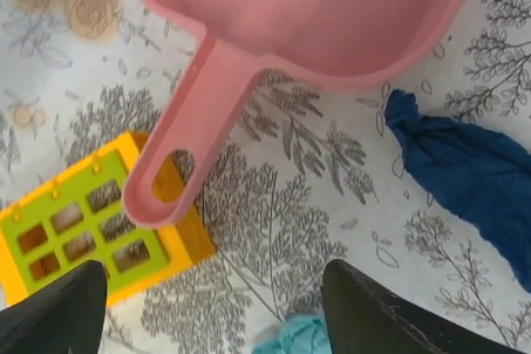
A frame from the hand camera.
### For the next grasp on the pink dustpan, shift left or shift right? Tell me briefly.
Confirmed: right.

### Project the fingertip-to-pink dustpan vector onto the approach axis: how long is it? Tell me briefly.
12.8 cm or so.

